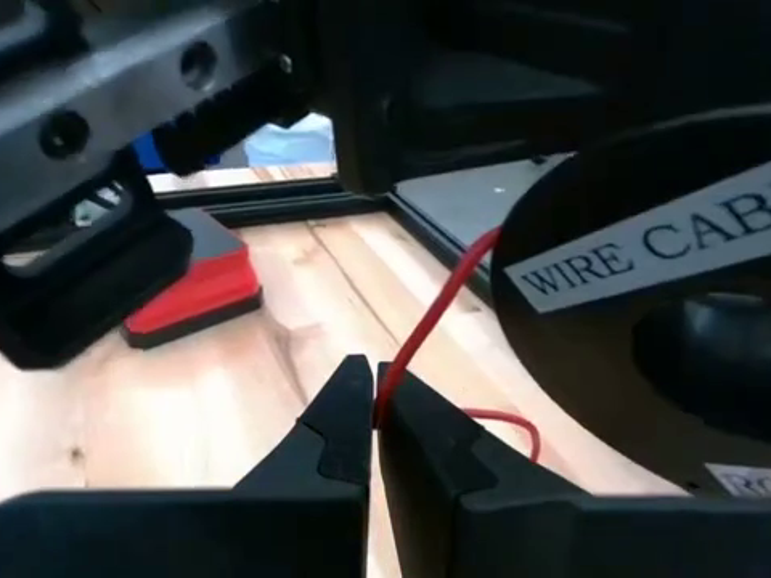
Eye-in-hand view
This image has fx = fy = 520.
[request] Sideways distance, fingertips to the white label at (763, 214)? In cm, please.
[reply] 3.1 cm right.
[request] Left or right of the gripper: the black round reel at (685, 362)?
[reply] Right.
